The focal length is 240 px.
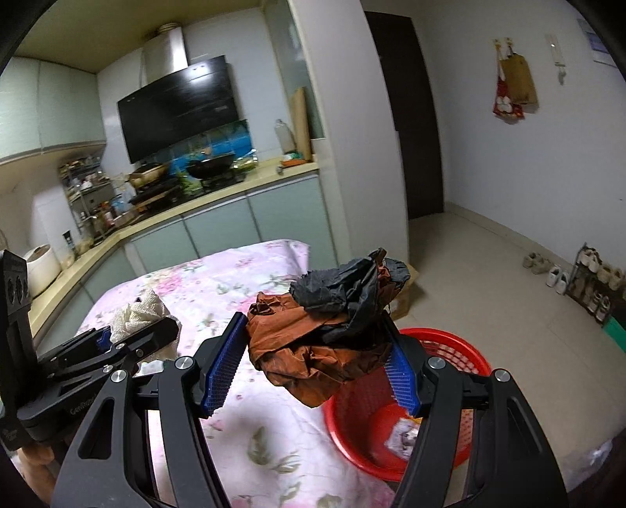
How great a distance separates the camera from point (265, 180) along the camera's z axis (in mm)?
1133

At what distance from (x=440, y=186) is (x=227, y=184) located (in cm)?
193.4

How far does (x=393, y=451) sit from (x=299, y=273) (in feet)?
1.27

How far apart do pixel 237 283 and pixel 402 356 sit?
0.44 m

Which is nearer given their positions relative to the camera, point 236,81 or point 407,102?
point 236,81

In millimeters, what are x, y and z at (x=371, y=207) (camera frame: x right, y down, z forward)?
(268, -218, 1030)

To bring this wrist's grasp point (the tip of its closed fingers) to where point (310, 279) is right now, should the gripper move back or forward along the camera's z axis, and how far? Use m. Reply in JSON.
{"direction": "back", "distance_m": 0.038}

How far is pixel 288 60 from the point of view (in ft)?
3.27

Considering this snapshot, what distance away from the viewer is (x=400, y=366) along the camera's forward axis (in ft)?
0.25

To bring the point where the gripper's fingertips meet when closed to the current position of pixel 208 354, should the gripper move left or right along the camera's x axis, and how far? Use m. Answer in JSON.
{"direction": "left", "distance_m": 0.039}

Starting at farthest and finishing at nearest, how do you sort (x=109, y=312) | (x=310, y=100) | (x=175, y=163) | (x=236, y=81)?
(x=175, y=163)
(x=236, y=81)
(x=310, y=100)
(x=109, y=312)

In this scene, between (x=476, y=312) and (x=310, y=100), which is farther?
(x=476, y=312)

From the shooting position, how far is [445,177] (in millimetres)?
2009

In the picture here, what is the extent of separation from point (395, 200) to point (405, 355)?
1062 mm

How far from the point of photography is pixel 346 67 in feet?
2.41

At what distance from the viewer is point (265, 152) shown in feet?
5.13

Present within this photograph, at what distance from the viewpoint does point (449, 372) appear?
6.5cm

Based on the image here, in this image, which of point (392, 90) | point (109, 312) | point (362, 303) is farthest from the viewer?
point (392, 90)

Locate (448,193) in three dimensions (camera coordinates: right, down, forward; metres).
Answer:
(1.367, -0.628, 2.047)

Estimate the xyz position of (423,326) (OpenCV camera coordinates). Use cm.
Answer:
(55.3, 34.3, 106.2)

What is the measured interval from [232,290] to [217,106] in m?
1.39

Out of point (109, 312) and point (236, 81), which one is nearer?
point (109, 312)

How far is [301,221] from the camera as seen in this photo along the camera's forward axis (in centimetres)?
127.1

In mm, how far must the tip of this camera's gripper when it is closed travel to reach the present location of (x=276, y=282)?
323

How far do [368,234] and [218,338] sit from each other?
1050 millimetres

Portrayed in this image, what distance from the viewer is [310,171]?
45.78 inches

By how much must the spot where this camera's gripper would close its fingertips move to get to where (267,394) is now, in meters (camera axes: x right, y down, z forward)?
(-0.051, 0.121, 0.112)
